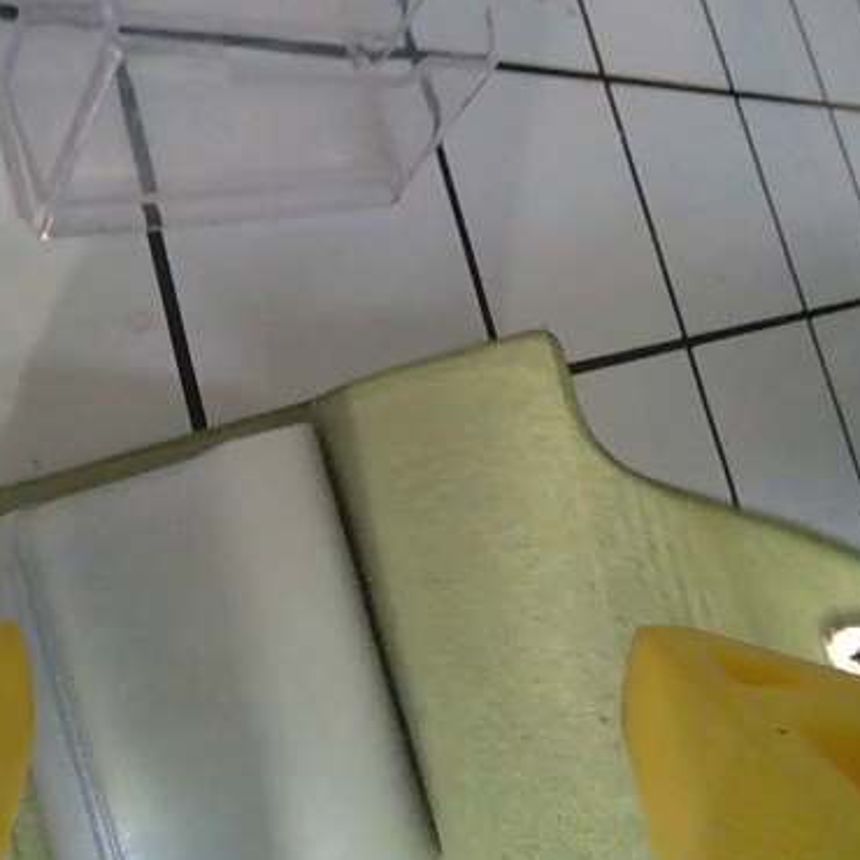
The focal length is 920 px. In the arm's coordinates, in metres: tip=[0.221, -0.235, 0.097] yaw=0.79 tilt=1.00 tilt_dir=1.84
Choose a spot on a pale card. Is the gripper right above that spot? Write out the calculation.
Pale card: pixel (189, 656)
Where the gripper would land: (10, 670)
Gap right in the image ≈ 0.032 m
Gap up in the image ≈ 0.002 m
Image right, in the arm's axes = (cos(yaw), sin(yaw)) = (cos(0.79), sin(0.79)) = (0.704, 0.710)
Image up, in the arm's axes = (-sin(yaw), cos(yaw)) = (-0.710, 0.704)
Move = gap right × image right + gap up × image up = 0.032 × (0.704, 0.710) + 0.002 × (-0.710, 0.704) = (0.021, 0.024) m
Goal = tip + move = (0.221, -0.235) + (0.021, 0.024) = (0.242, -0.211) m
Length of the move = √(0.021² + 0.024²) = 0.032 m
Lined up (within 0.02 m)? 0.032 ≥ 0.02, so no
